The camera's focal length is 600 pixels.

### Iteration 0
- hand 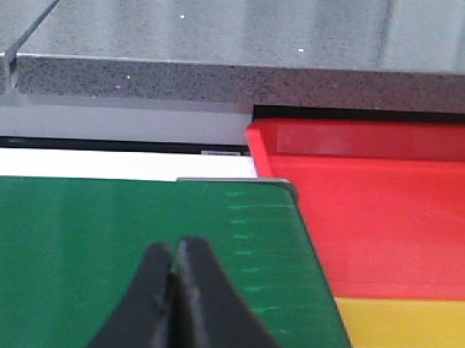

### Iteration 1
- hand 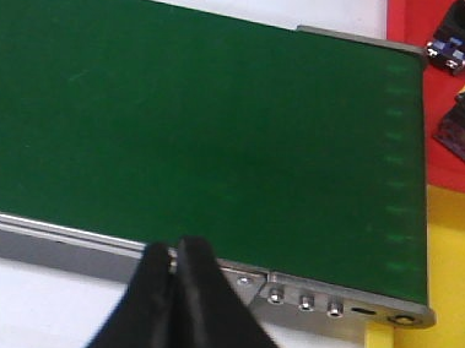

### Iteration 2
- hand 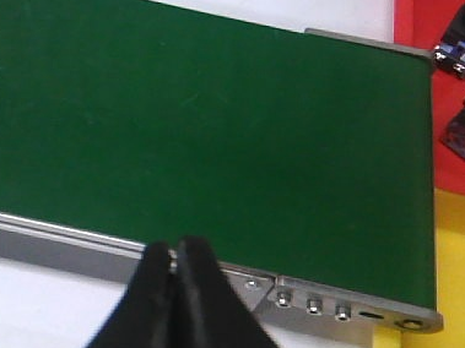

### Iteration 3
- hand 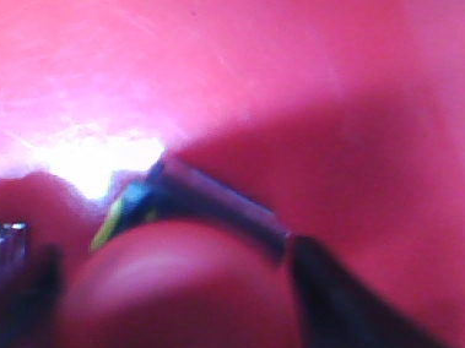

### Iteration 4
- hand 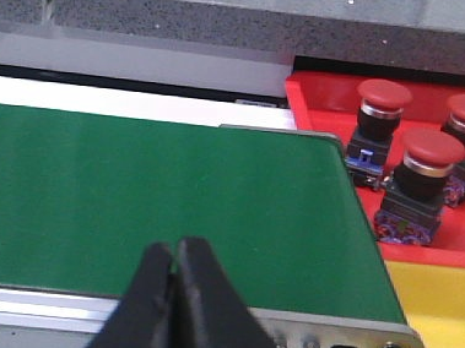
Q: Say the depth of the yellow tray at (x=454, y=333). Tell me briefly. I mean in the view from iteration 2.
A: Close to 36.4 centimetres.
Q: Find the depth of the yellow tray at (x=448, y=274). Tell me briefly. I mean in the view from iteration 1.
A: 38.0 centimetres from the camera.
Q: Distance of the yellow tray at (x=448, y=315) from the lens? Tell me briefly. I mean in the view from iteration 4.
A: Approximately 36.6 centimetres.
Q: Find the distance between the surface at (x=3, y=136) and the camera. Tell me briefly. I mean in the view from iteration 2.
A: Roughly 29.7 centimetres.
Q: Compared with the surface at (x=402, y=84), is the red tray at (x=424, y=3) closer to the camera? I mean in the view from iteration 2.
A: No.
